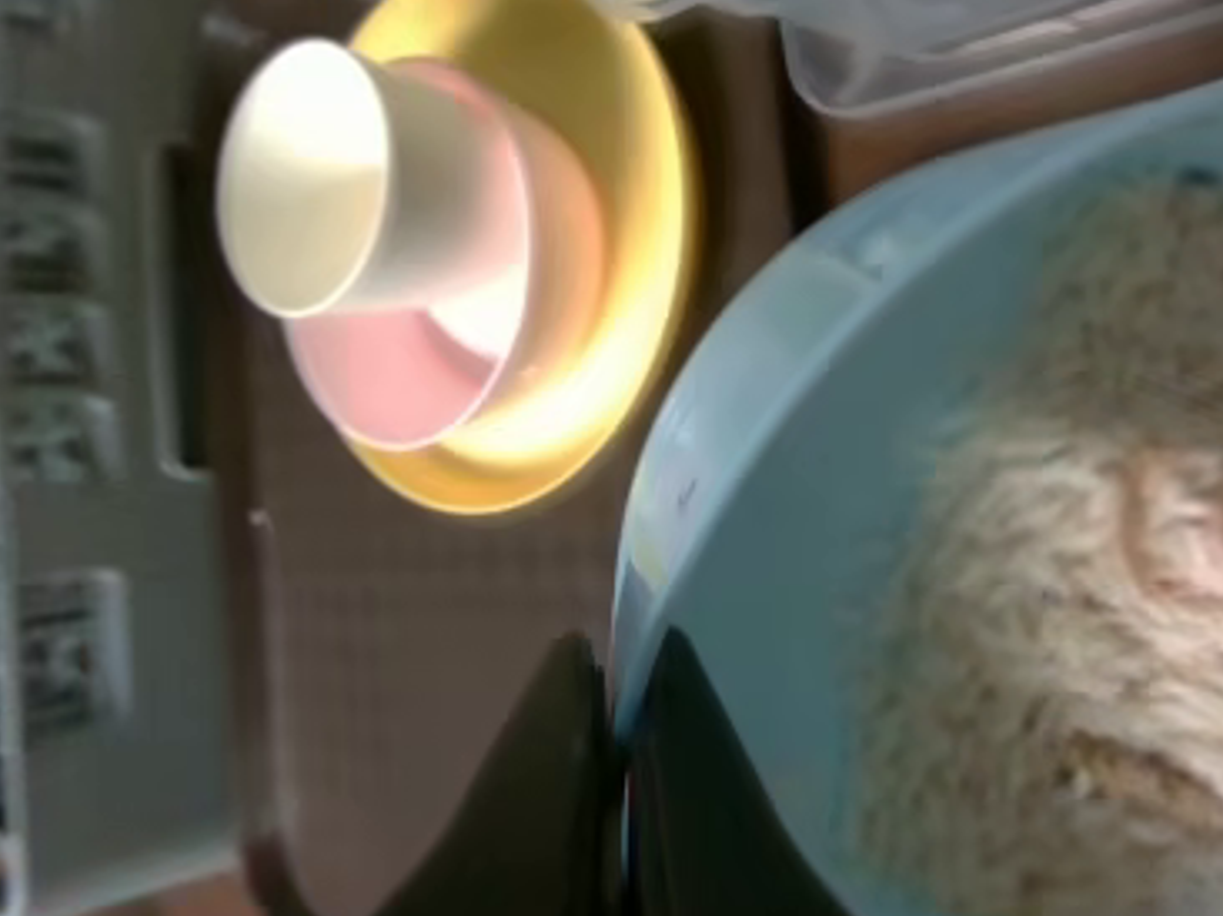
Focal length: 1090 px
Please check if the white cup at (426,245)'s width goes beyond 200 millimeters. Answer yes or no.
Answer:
no
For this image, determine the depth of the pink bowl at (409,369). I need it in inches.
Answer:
Approximately 14.3 inches.
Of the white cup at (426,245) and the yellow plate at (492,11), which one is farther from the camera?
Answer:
That would be the yellow plate.
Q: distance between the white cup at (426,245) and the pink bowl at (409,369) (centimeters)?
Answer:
Around 8.9 centimeters, point to point.
